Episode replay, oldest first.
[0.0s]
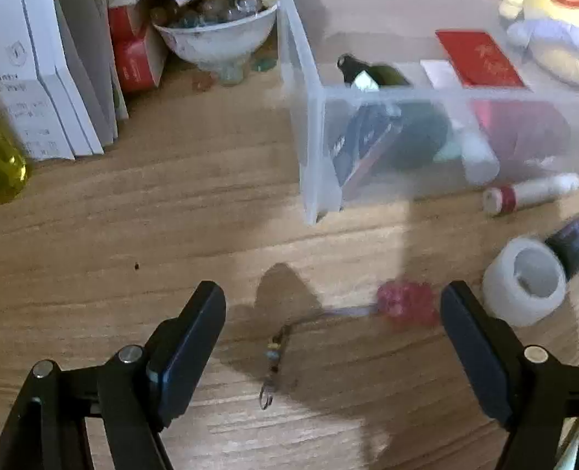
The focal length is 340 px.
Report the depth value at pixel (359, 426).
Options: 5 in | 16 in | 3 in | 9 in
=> 5 in
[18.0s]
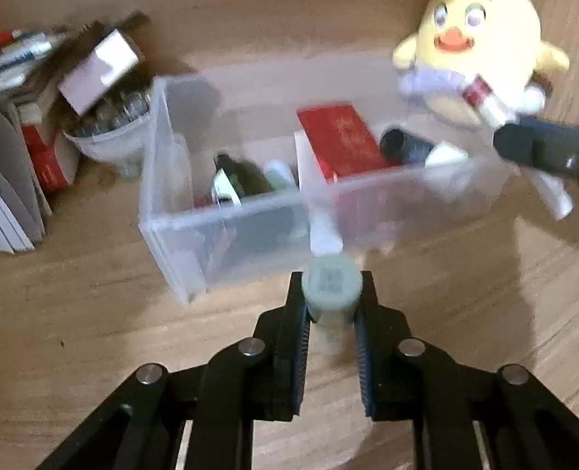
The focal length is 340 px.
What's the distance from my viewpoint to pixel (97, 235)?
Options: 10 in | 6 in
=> 10 in
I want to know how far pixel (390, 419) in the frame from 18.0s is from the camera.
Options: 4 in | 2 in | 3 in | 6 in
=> 3 in
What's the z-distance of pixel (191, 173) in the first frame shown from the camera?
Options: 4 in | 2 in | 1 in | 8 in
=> 8 in
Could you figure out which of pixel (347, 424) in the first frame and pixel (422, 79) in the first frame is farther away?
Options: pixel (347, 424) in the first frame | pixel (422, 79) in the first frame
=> pixel (422, 79) in the first frame
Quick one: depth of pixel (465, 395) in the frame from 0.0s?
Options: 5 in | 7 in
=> 5 in
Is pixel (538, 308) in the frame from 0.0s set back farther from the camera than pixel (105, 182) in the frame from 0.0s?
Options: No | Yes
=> No
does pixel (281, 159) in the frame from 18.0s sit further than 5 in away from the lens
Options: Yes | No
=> Yes
